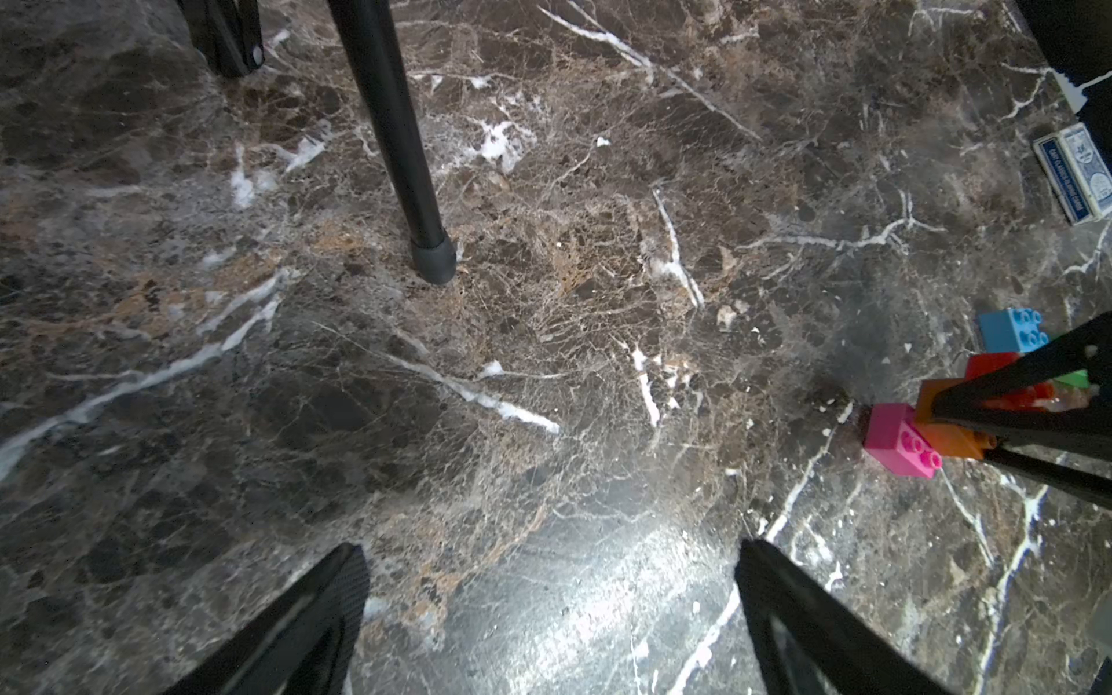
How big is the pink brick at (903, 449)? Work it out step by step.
Physical size ≈ 4.1 cm
Edge pixels: (899, 475), (911, 408)
Apparent size = √((911 − 899)² + (475 − 408)²) = 68 px
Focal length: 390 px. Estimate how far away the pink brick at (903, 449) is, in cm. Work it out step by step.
Depth = focal length × physical size ÷ apparent size = 390 × 4.1 ÷ 68 = 23.5 cm
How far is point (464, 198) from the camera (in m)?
0.196
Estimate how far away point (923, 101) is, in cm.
35.8
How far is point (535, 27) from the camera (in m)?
0.231
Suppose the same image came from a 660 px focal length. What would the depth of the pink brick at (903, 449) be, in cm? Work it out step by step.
Depth = focal length × physical size ÷ apparent size = 660 × 4.1 ÷ 68 = 39.8 cm
